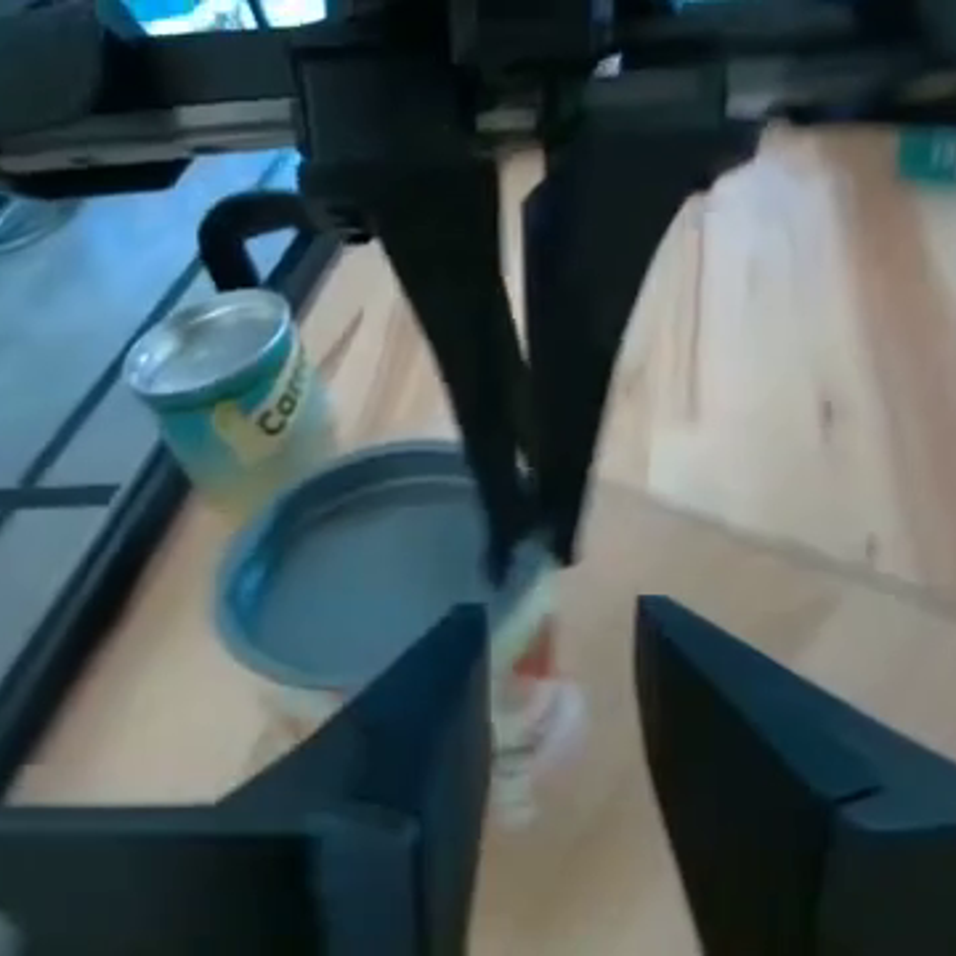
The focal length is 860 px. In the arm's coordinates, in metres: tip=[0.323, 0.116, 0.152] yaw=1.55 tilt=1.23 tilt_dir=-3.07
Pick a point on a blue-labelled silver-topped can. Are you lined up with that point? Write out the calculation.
Blue-labelled silver-topped can: at (219, 373)
Going straight down, the gripper lands: below the picture
Offset right in the picture ≈ -0.125 m
Offset up in the picture ≈ 0.198 m
Picture right, in the arm's axes = (cos(yaw), sin(yaw)) = (cos(1.55), sin(1.55)) = (0.021, 1.000)
Picture up, in the arm's axes = (-sin(yaw), cos(yaw)) = (-1.000, 0.021)
Move = offset right × picture right + offset up × picture up = -0.125 × (0.021, 1.000) + 0.198 × (-1.000, 0.021) = (-0.201, -0.121) m
New position = tip + move = (0.323, 0.116) + (-0.201, -0.121) = (0.122, -0.005) m
Distance to move = √((-0.201)² + (-0.121)²) = 0.235 m
Lined up (within 0.02 m)? 0.235 ≥ 0.02, so no
